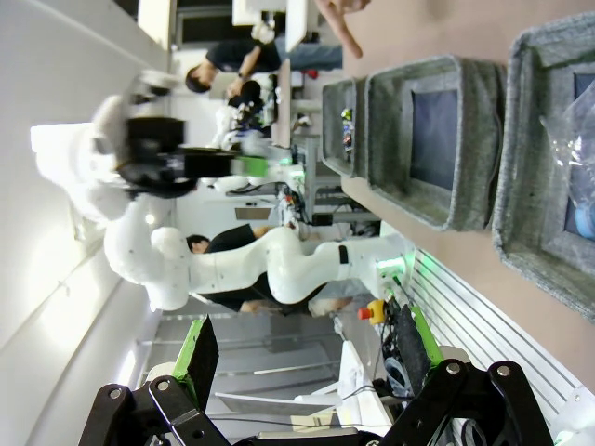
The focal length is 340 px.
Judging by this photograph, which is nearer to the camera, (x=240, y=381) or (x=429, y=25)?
(x=429, y=25)

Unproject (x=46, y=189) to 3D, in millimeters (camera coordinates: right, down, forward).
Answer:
(-1766, -302, 1932)

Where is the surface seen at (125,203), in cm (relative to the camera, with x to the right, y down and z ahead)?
(-26.2, -4.3, 48.0)

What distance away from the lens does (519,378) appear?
3.17 inches

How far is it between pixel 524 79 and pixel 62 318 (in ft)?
8.784

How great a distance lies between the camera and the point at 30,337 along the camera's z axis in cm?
155.6

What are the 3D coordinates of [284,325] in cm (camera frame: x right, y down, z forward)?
(-15.5, 123.9, 436.9)

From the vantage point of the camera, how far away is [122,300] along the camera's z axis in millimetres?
3201

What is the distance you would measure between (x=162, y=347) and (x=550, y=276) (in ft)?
13.091

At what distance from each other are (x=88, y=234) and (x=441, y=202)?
2.903 meters

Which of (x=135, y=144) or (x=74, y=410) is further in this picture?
(x=74, y=410)

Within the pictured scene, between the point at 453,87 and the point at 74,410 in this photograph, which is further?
the point at 74,410

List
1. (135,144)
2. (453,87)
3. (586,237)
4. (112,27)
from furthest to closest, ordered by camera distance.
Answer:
(112,27)
(453,87)
(135,144)
(586,237)

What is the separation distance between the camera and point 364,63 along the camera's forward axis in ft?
2.610

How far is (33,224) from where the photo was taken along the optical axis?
1753 mm

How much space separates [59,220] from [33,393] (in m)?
1.258

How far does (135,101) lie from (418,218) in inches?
16.01

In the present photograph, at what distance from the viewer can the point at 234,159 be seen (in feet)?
1.263

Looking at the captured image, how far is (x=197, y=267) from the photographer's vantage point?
847 millimetres

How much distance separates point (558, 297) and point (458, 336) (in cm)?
54.8

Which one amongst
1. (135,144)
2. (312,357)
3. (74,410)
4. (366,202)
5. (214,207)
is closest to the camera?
(135,144)

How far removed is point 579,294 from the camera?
199 mm

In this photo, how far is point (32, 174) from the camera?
68.93 inches
